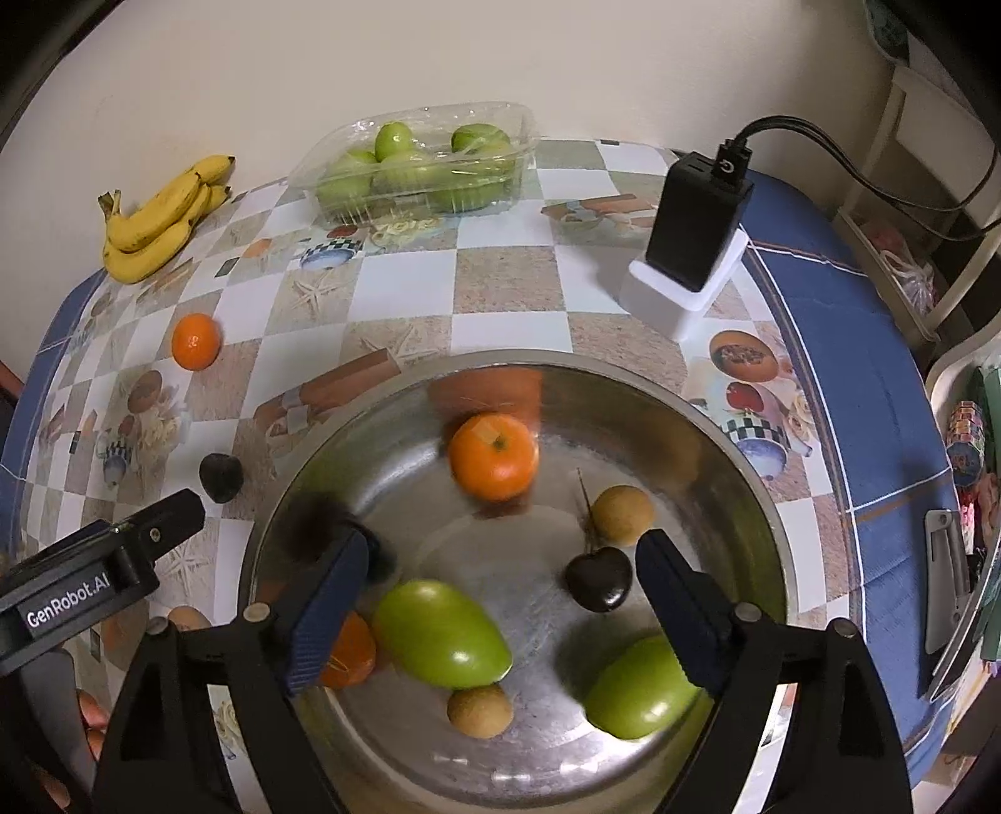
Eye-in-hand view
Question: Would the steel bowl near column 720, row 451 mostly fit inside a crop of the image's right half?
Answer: yes

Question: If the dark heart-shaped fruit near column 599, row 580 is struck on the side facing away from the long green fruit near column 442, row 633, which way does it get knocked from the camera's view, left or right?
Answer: left

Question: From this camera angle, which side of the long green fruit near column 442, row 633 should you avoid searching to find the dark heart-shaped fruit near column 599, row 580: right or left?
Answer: left

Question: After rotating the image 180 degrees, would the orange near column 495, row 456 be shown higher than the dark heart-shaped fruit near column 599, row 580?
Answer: no

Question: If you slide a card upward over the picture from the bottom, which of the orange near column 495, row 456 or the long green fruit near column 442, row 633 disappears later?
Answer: the orange

